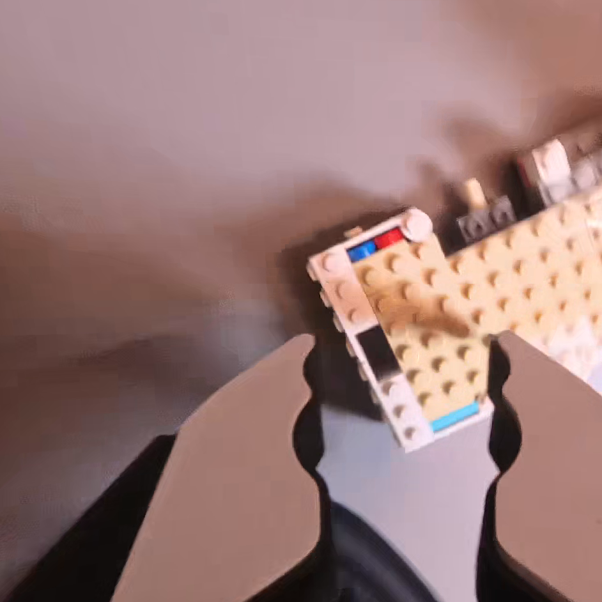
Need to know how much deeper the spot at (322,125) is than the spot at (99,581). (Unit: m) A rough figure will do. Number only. 0.09
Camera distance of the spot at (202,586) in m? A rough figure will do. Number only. 0.07
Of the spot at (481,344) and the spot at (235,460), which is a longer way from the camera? spot at (481,344)
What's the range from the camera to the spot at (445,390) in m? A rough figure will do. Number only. 0.16
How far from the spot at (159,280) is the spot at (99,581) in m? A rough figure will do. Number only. 0.11
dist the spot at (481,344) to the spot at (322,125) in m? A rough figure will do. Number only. 0.08
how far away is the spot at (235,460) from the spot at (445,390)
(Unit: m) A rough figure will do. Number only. 0.09
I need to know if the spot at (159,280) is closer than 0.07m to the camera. no
